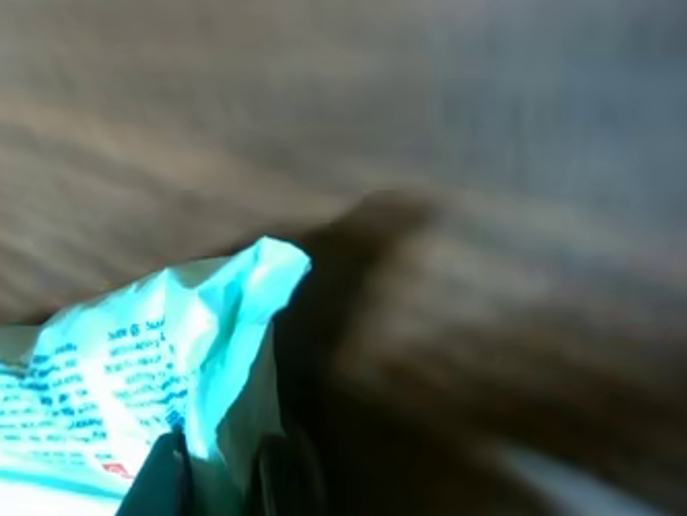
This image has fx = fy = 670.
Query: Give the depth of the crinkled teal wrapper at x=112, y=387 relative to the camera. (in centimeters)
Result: I'd estimate 10.0 cm.
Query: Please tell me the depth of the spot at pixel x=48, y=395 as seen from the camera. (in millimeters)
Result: It's roughly 110 mm from the lens.
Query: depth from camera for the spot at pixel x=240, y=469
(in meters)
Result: That's 0.083 m.
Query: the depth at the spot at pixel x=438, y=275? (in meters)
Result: 0.099 m or so.
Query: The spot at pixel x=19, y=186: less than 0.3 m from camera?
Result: Yes
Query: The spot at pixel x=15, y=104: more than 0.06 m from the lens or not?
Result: Yes
